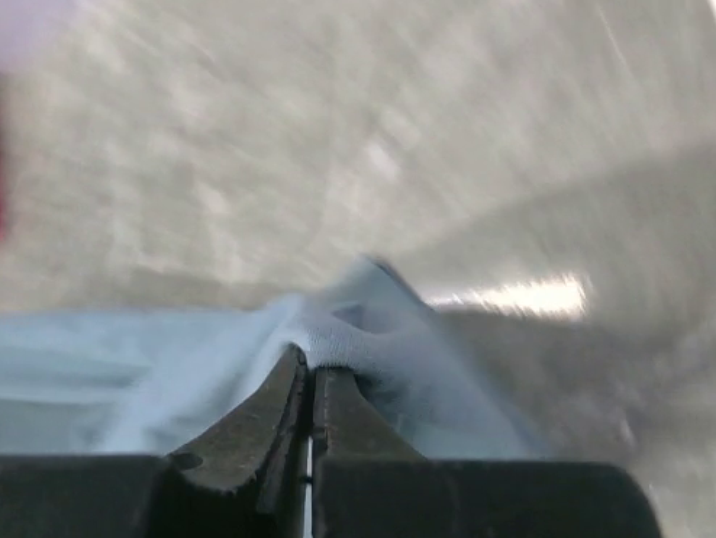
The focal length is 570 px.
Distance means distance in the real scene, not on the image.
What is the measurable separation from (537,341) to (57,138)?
1.714 ft

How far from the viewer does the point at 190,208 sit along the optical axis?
42.7 centimetres

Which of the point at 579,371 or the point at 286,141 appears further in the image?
the point at 286,141

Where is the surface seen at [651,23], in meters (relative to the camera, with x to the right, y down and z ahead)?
(0.123, -0.103, 0.245)

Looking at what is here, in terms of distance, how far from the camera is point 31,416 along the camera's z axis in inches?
15.13

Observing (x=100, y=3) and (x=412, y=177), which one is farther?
(x=100, y=3)

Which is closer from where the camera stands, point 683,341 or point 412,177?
point 683,341

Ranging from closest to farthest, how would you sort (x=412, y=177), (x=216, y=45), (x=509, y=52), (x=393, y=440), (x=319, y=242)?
(x=393, y=440) < (x=509, y=52) < (x=412, y=177) < (x=319, y=242) < (x=216, y=45)

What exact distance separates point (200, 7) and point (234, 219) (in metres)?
0.17

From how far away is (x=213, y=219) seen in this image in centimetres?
41.0

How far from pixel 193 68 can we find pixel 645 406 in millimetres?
381

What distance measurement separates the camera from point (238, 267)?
39.0 cm

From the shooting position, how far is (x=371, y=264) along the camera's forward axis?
0.32 m

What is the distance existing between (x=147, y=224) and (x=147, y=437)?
0.19 m

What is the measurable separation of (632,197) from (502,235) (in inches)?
2.32

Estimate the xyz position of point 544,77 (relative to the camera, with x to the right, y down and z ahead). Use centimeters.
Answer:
(8.7, -8.9, 27.1)

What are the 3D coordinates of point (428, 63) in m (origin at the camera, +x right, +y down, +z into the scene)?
(0.037, -0.110, 0.310)

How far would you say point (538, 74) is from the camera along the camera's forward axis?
0.27 meters

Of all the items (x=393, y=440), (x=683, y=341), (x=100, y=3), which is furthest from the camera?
(x=100, y=3)

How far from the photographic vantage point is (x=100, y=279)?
0.50m

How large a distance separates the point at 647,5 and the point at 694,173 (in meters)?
0.08

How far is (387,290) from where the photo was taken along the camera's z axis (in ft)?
1.01

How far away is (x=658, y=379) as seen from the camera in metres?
0.23
